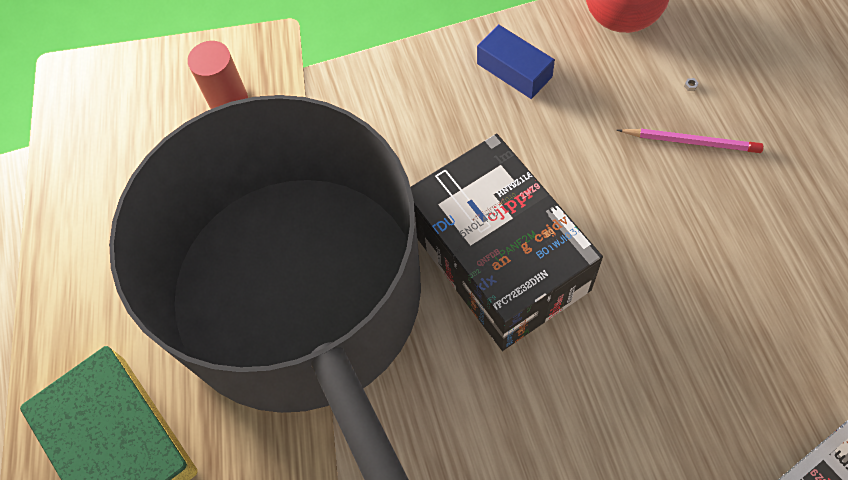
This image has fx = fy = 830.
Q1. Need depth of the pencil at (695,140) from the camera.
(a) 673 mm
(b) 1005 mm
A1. (a)

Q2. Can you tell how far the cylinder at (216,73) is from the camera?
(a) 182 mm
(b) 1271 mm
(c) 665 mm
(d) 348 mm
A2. (c)

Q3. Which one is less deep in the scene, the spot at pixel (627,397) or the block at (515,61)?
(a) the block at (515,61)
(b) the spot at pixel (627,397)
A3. (b)

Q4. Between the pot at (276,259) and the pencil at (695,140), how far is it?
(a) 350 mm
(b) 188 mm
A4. (a)

